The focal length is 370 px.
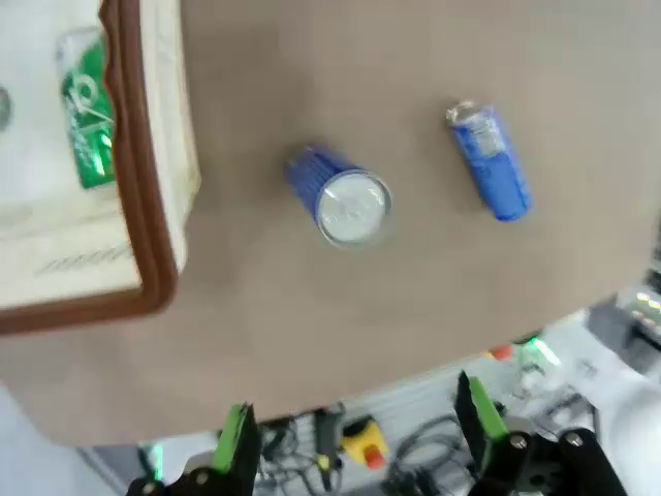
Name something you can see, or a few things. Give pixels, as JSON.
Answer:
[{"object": "green can", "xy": [91, 115]}]

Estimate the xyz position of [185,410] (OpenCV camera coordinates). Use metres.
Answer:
(-0.183, 0.205, 0.446)

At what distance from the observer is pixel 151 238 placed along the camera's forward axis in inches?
4.79

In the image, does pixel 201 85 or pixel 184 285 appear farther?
pixel 184 285

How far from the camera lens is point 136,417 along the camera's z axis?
16.76 inches

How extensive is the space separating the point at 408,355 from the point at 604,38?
2.020 feet

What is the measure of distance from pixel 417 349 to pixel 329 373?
0.142 metres

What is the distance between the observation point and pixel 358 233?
261 millimetres

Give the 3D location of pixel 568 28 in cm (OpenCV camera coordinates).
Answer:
(34.7, -32.2, 37.5)

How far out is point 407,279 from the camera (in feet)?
1.568

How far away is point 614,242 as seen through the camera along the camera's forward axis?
598 millimetres

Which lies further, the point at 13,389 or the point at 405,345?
the point at 405,345

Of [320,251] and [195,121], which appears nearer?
[195,121]

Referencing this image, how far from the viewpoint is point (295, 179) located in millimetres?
311

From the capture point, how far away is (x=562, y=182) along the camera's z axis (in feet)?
1.604

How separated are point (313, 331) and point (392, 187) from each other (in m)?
0.199

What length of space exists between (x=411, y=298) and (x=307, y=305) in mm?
149

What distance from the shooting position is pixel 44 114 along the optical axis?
0.805 feet
